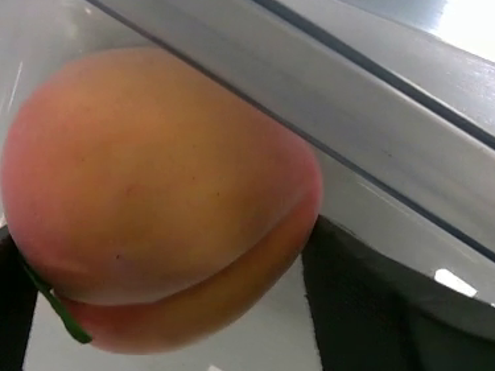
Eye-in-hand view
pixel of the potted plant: Potted plant not visible.
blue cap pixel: Blue cap not visible.
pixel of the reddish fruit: column 155, row 201
